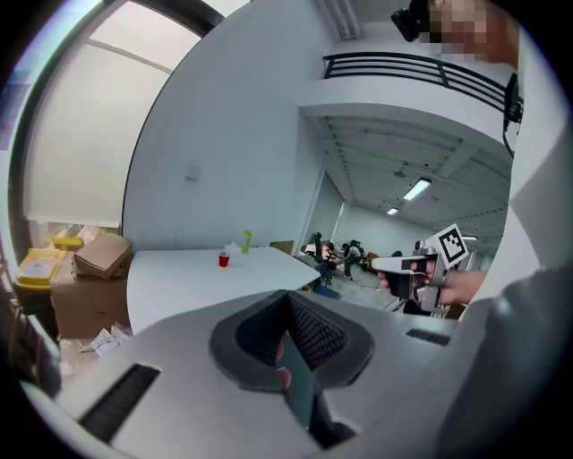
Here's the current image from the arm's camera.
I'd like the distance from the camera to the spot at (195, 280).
535 millimetres.
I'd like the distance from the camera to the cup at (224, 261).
719 millimetres.
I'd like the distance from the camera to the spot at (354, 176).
3260 millimetres.
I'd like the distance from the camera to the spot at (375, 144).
1710 millimetres.
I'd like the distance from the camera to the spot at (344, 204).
5134 millimetres.
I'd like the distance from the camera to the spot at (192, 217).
784 millimetres.
